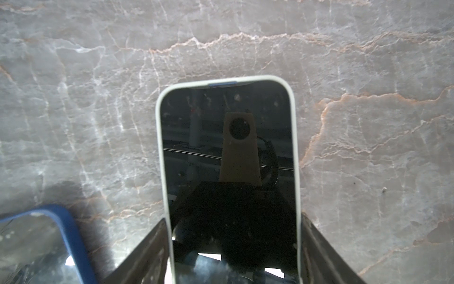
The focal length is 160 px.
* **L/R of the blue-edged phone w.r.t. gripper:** Left.
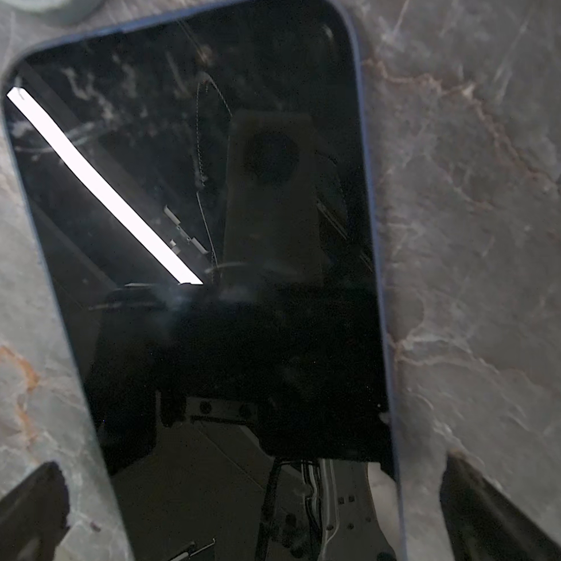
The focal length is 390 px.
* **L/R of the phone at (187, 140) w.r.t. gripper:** Left.
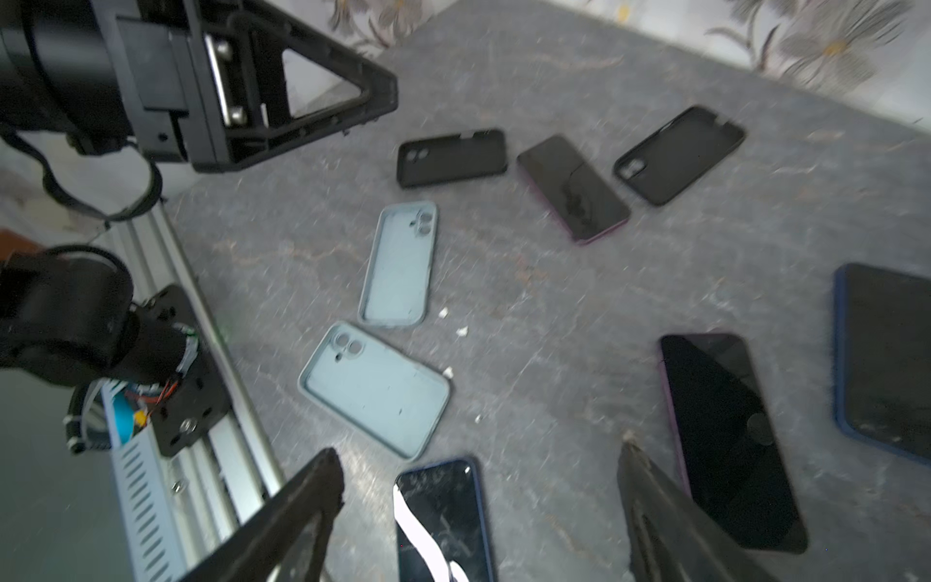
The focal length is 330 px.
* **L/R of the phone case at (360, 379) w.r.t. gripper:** Left.
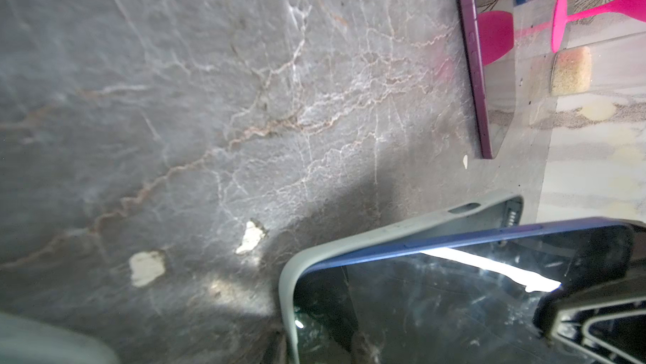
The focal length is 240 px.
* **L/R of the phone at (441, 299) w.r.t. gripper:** Right.
